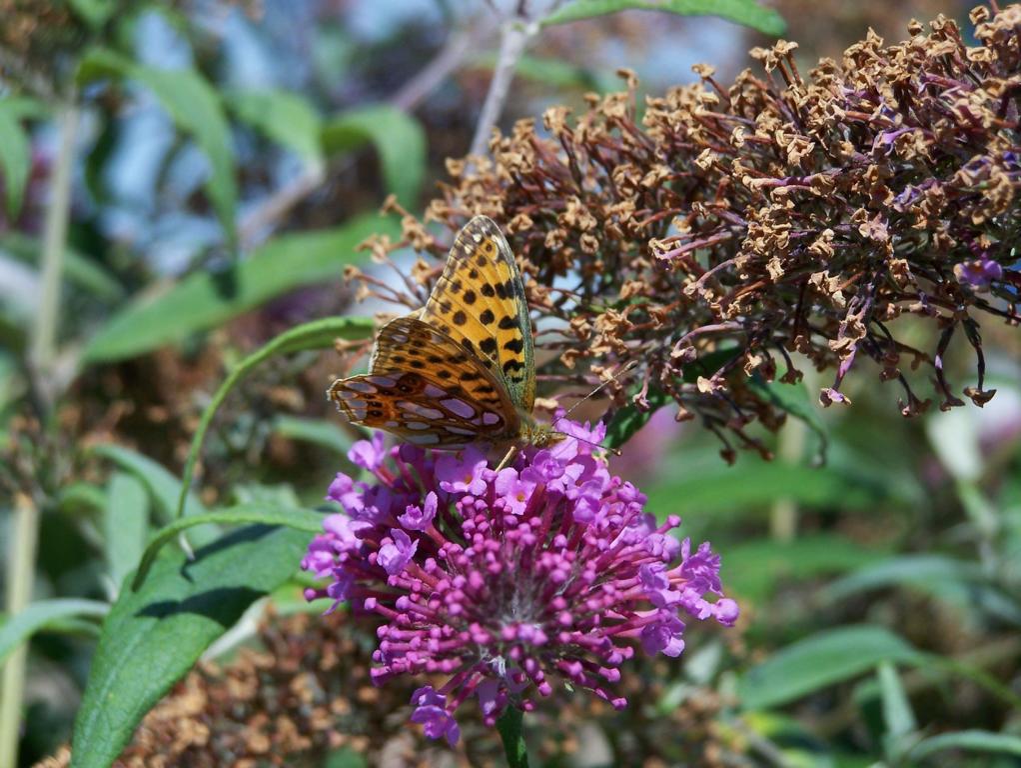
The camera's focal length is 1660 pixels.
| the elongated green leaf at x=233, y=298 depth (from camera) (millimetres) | 285 |
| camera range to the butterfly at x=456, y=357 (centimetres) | 18.0 |
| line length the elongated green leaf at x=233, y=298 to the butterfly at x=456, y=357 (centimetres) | 11.3 |
